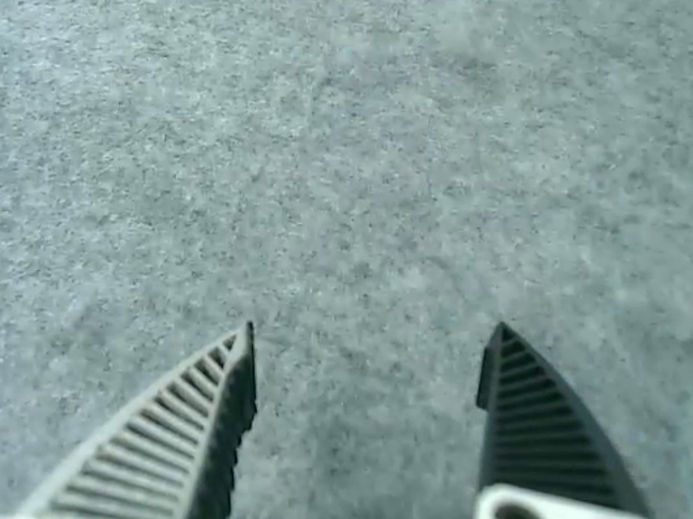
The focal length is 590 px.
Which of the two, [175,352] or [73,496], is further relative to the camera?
[175,352]

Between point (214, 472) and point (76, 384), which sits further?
point (76, 384)

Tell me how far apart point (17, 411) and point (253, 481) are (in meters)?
0.063

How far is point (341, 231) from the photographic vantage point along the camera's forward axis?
0.582 ft

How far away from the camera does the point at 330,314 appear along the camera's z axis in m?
0.169

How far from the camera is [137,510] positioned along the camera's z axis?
0.079m

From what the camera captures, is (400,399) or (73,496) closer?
(73,496)

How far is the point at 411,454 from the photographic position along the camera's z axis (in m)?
0.160

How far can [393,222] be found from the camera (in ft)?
0.595

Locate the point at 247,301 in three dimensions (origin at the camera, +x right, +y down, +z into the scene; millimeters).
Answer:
(-28, 12, 166)

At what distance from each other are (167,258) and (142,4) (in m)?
0.088

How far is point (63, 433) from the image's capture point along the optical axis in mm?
148

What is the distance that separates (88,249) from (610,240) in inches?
6.20

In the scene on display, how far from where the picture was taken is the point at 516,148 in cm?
19.8

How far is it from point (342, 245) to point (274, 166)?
0.107 feet

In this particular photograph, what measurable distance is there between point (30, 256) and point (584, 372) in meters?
0.159

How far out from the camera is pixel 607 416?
0.558 ft

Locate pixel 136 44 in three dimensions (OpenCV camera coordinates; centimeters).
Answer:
(-6.7, -6.9, 18.5)

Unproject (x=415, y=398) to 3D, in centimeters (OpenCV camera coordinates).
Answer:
(1.9, 3.8, 16.5)

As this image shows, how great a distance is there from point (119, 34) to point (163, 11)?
1.7cm

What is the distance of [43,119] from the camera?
0.173 meters
